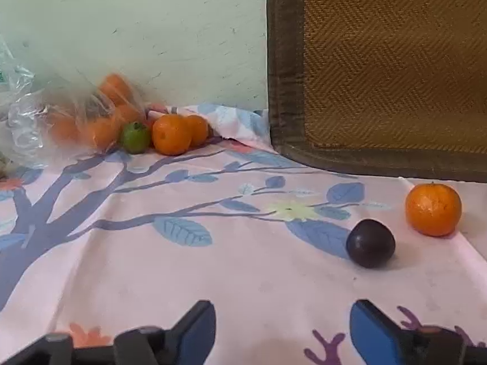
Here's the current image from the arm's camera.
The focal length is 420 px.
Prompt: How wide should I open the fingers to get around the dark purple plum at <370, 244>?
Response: 2.8 cm

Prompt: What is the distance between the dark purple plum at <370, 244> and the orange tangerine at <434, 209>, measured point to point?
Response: 6.3 cm

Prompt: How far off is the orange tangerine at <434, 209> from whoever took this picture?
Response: 26.6 cm

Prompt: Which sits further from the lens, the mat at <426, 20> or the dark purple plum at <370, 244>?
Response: The mat

